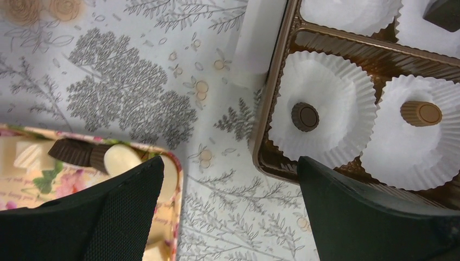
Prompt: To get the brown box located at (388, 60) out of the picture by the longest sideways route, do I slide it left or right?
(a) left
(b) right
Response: (a)

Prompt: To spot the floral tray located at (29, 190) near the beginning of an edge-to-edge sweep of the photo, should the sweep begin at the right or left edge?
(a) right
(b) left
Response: (b)

